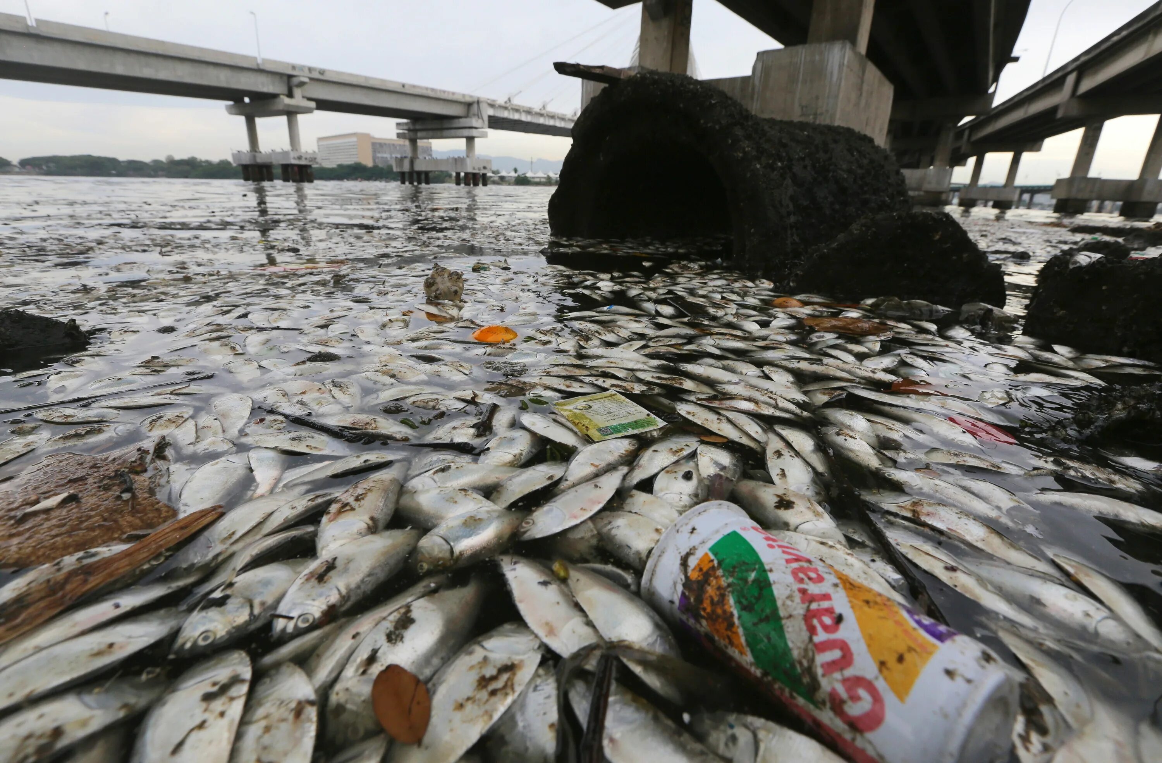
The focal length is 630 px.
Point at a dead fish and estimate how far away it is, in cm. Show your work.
Position in the image: (404, 649)
Edge pixels: (327, 725), (479, 581)
Span in the image = sqrt((479 - 327)**2 + (725 - 581)**2) = 209 px
True span ~ 12.0 cm
Depth = focal length * true span / span in the image = 630 * 12.0 / 209 = 36.2 cm
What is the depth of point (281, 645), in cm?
36.4
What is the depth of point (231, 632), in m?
0.366
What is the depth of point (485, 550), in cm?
40.6
